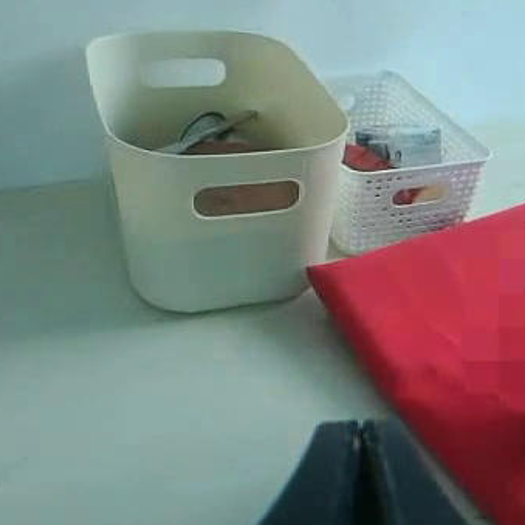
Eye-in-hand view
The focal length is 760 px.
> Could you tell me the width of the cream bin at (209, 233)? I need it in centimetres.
approx. 16.7 cm
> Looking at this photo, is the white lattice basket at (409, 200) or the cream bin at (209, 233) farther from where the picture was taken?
the white lattice basket
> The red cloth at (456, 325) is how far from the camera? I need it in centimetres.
approx. 60.0 cm
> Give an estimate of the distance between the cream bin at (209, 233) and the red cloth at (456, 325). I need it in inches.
approx. 8.0 in
